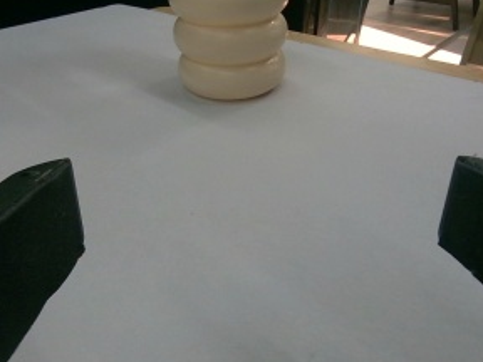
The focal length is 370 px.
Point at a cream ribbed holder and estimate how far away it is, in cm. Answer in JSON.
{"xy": [230, 22], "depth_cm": 28.8}
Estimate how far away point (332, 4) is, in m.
1.623
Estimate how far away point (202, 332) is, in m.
0.153
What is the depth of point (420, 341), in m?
0.147
